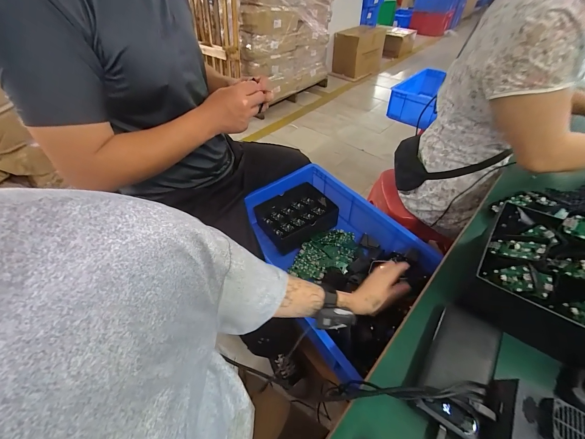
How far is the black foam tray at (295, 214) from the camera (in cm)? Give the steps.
Edges: (265, 234), (330, 200)
Actual span: about 26.3 cm
Span in the image = sqrt((330 - 265)^2 + (234 - 200)^2) = 73 px
Focal length: about 250 px
Distance from the camera = focal length * actual span / span in the image = 250 * 26.3 / 73 = 90.1 cm
